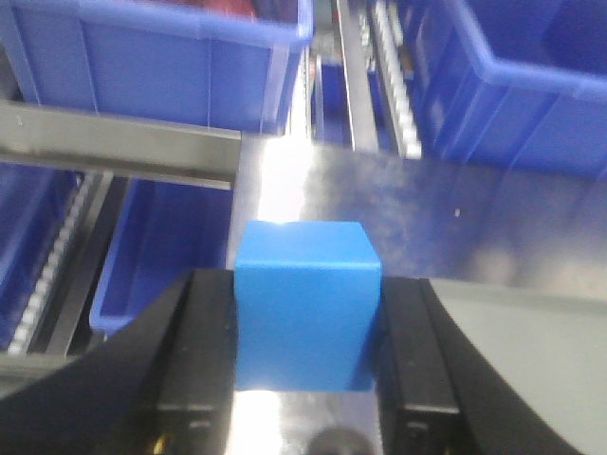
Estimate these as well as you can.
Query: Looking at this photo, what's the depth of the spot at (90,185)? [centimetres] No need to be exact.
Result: 124
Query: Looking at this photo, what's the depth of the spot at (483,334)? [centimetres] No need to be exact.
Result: 40
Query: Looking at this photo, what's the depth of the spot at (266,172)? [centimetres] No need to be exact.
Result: 53
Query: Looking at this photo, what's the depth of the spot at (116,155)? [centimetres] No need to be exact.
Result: 62
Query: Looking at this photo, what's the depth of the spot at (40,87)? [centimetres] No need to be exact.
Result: 56
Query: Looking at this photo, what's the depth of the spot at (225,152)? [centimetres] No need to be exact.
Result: 62
